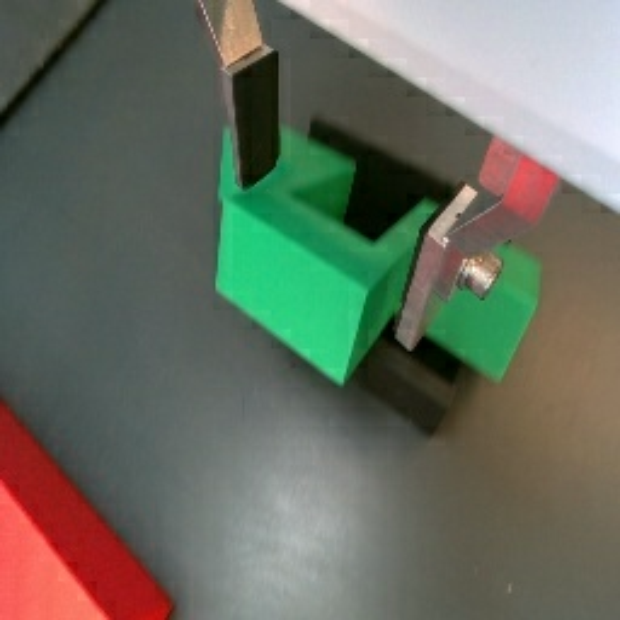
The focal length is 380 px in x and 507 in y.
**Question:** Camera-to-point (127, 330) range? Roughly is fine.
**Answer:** roughly 242 millimeters

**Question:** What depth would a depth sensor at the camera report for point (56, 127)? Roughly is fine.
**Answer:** roughly 315 millimeters

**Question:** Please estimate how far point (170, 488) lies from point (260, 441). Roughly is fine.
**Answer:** roughly 52 millimeters

